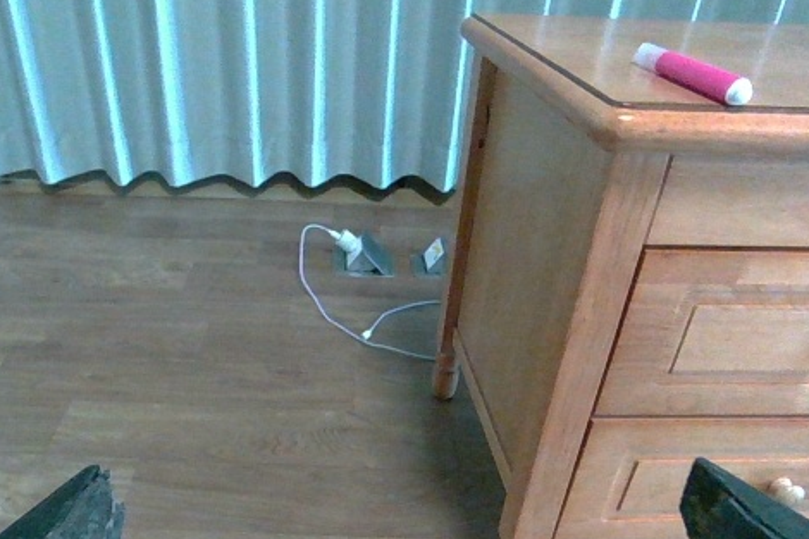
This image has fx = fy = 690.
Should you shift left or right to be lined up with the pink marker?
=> right
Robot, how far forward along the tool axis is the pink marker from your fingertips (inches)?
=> 14.9 inches
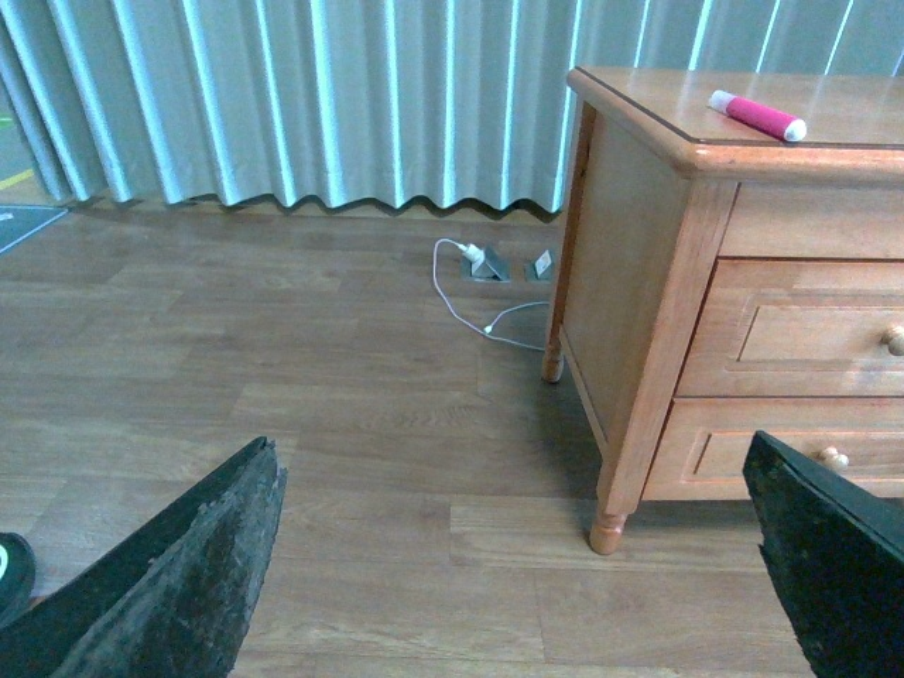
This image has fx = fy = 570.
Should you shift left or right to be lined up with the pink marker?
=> right
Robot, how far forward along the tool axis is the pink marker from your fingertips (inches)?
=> 14.9 inches
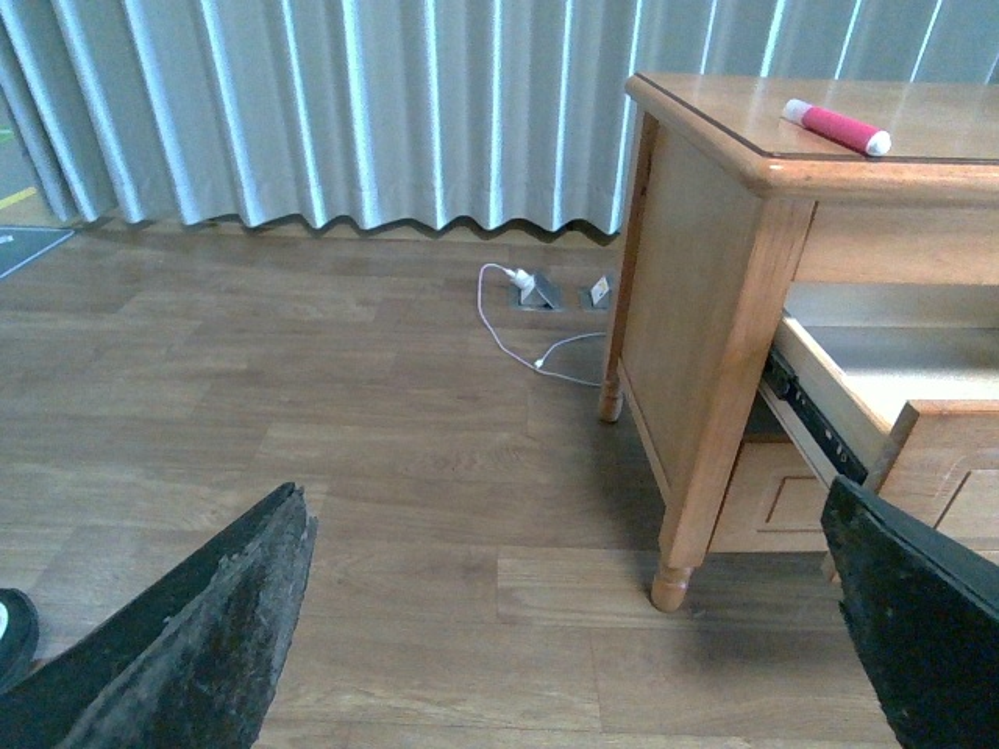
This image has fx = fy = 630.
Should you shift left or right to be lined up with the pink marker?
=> right
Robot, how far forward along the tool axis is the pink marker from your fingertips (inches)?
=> 15.0 inches
